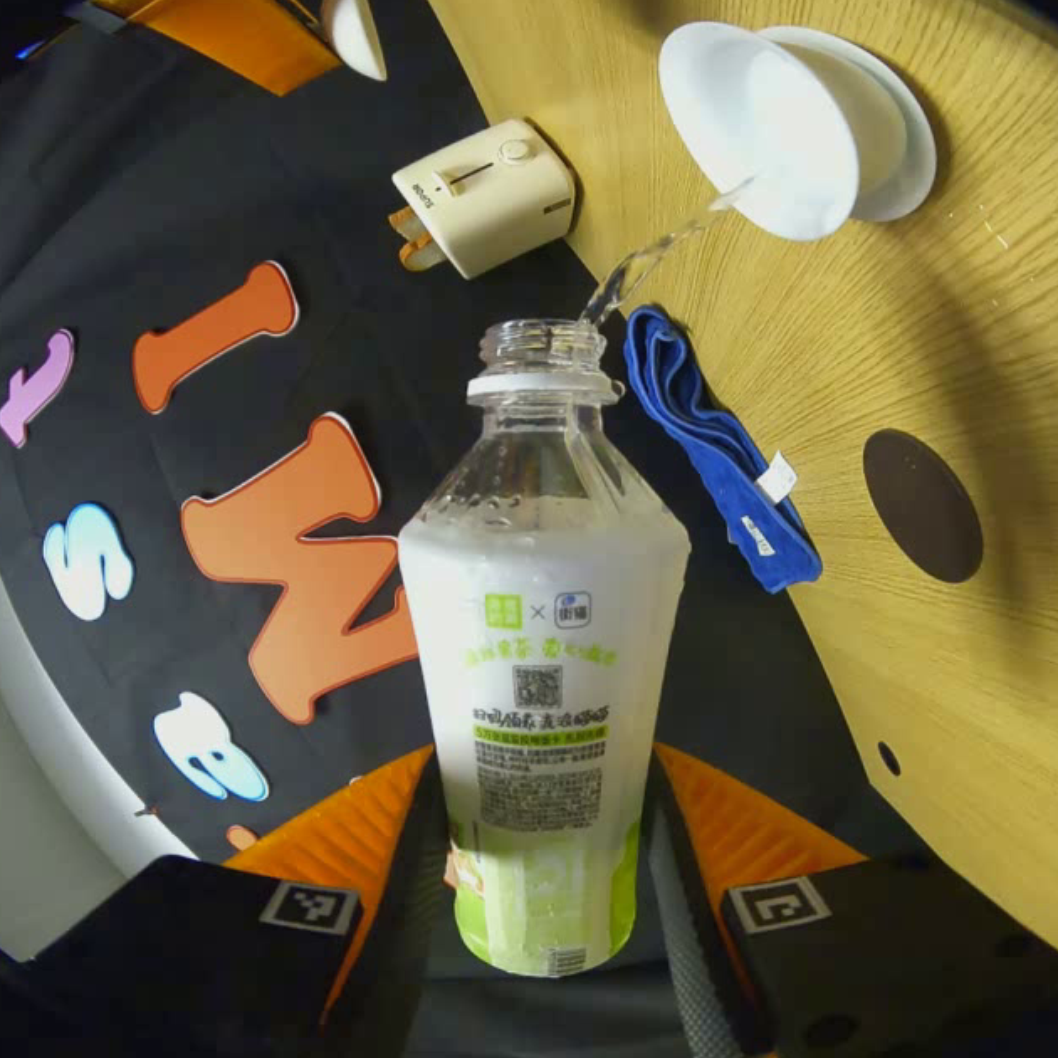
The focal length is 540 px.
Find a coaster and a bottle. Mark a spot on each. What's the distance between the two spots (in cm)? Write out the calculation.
Coaster: at (922, 502), depth ≈ 21.5 cm
Bottle: at (541, 649), depth ≈ 8.6 cm
Offset in the image plane ≈ 19.3 cm
Depth offset = 21.5 − 8.6 = 12.9 cm
Straight-line distance = √(offset in the image plane² + depth offset²) = √(19.3² + 12.9²) = 23.2 cm
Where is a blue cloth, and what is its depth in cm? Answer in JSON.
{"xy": [716, 449], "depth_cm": 42.7}
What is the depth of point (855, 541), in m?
0.321
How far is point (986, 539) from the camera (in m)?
0.174
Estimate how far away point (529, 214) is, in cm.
43.8
